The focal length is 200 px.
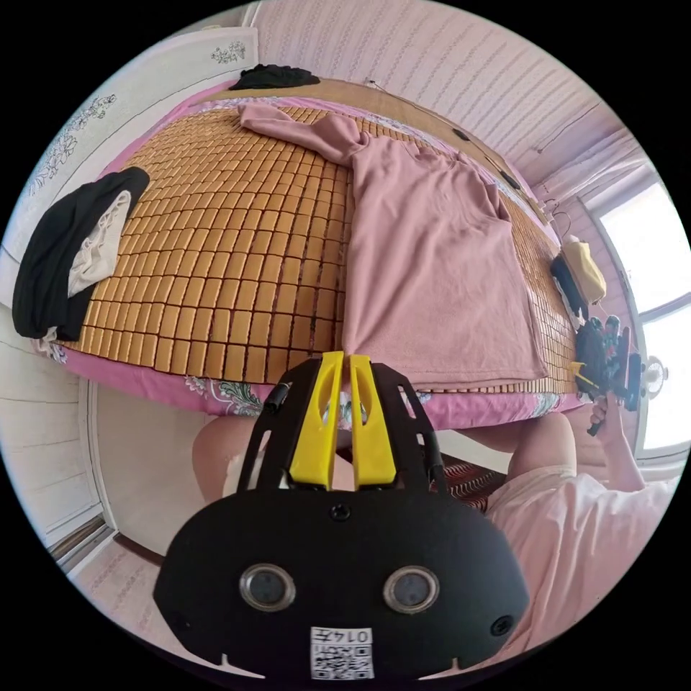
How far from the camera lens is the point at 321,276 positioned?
22.8 centimetres

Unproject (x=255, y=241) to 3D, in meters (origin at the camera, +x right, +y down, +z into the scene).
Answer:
(-0.117, -0.136, 0.213)

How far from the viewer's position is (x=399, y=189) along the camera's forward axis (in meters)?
0.27

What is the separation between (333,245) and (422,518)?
27.2cm

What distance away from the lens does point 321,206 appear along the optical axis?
0.804ft

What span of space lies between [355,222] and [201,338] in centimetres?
23.3

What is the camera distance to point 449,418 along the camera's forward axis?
0.26 metres

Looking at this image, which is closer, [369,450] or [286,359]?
[369,450]

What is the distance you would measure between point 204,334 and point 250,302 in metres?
0.06

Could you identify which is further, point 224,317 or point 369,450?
point 224,317

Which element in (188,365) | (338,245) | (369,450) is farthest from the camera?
(338,245)

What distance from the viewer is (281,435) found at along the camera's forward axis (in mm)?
71

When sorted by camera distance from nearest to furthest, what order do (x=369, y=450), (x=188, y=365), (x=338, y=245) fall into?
(x=369, y=450) → (x=188, y=365) → (x=338, y=245)

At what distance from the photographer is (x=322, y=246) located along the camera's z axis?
23.6cm

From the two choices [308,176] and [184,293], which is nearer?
[184,293]

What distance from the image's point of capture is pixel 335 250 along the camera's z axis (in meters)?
0.24

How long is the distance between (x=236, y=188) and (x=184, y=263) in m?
0.14

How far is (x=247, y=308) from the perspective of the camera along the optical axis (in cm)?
19.9

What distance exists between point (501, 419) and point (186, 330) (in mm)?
513

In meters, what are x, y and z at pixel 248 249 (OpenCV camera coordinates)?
(-0.124, -0.124, 0.210)

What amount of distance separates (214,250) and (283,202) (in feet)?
0.39

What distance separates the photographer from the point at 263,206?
0.726 ft

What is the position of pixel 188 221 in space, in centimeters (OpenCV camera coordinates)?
(-22.5, -18.0, 19.0)
